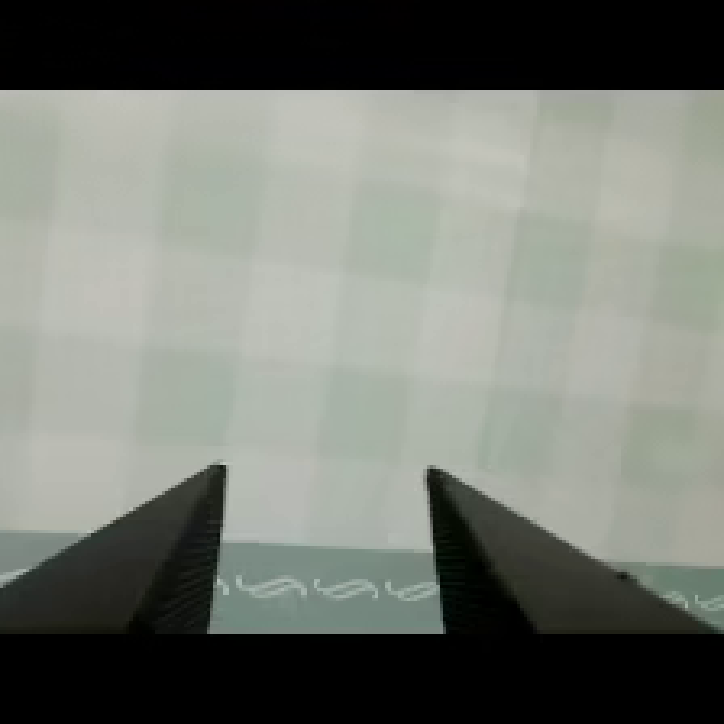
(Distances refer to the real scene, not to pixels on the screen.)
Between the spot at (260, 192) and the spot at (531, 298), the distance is 13.5 centimetres.
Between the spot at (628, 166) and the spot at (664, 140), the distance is 2.3 centimetres.
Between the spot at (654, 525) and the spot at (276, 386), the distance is 21.1 centimetres.
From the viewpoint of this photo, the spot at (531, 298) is 36.1 centimetres away.
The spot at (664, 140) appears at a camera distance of 37.0 centimetres.
